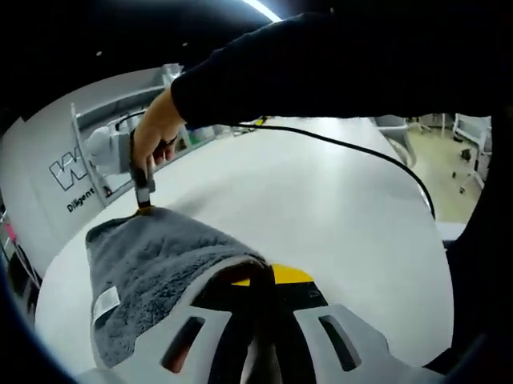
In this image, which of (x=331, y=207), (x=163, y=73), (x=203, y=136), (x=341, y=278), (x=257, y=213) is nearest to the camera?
(x=341, y=278)

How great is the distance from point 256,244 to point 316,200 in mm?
85

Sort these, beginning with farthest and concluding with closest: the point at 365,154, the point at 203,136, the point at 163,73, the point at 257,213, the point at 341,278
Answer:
the point at 203,136, the point at 163,73, the point at 365,154, the point at 257,213, the point at 341,278

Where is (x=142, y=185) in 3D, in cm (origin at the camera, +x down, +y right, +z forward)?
(-1.0, -17.9, 21.7)

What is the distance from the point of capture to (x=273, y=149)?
0.44m

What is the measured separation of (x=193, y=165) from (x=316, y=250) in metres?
0.58

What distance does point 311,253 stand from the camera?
0.13 meters

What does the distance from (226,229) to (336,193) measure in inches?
5.30

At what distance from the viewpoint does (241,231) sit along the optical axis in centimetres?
17.9

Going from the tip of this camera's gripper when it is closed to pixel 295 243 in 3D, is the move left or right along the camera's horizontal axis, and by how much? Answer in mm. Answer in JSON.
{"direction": "right", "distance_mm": 34}

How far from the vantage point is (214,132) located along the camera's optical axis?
10.069ft

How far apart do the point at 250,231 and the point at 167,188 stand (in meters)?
0.39

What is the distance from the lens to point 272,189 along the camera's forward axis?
24.4 centimetres

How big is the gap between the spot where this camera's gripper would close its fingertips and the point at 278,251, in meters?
0.02

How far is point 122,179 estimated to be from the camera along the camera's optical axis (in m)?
1.75

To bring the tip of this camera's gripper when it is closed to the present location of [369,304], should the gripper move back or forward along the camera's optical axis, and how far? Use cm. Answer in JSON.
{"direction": "back", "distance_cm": 5.4}

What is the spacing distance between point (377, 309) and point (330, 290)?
3.6 centimetres

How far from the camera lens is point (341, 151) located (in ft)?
0.96

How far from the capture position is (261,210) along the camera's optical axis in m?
0.20

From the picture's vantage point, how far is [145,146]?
19.8 cm

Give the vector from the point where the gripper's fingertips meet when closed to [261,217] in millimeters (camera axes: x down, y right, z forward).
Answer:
(-22, 5, 67)

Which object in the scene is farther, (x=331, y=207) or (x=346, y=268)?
(x=331, y=207)

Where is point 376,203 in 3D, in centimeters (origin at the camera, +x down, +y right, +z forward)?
(1.2, 12.0, 14.5)

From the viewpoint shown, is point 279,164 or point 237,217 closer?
point 237,217

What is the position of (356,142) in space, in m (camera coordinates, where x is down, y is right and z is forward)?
(-0.110, 0.213, 0.319)
